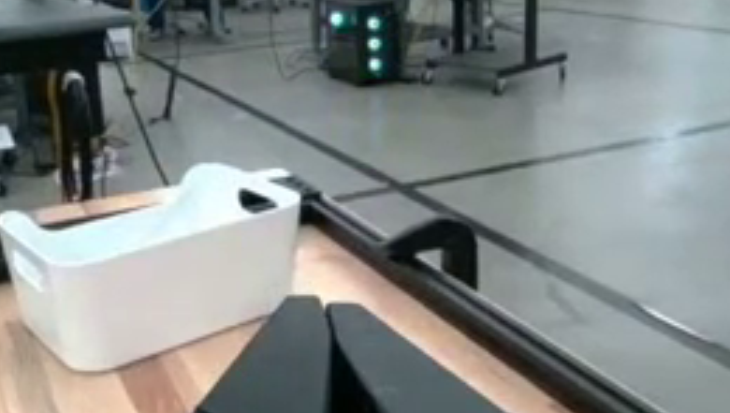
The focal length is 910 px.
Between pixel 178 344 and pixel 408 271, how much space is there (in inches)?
7.79

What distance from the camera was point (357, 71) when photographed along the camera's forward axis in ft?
17.48

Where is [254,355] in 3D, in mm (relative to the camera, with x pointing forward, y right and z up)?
(85, -11, -14)

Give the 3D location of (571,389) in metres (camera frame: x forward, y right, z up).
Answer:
(0.549, 0.117, -0.106)

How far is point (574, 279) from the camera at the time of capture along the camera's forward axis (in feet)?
9.13

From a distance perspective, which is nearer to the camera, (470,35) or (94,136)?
(94,136)

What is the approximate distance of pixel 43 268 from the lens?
565 millimetres

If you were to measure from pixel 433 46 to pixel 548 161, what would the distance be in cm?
199.6

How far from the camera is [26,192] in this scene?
10.938 feet

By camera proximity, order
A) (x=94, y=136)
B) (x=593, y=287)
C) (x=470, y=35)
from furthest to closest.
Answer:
(x=470, y=35)
(x=593, y=287)
(x=94, y=136)

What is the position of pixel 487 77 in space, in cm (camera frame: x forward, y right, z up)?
(526.6, 66.9, 73.3)

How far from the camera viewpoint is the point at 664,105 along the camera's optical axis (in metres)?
4.62

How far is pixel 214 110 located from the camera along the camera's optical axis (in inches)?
187.74

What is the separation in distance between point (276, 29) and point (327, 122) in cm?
210.3

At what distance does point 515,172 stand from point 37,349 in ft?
10.56

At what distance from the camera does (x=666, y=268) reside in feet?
9.33

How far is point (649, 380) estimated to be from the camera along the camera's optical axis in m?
2.24

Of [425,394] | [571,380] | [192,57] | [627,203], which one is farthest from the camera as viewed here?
[192,57]

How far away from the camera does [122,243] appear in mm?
687

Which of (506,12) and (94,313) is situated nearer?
(94,313)

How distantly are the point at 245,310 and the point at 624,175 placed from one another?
321.6 cm

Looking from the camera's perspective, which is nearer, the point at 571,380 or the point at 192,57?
the point at 571,380

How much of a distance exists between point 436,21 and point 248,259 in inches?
207.07
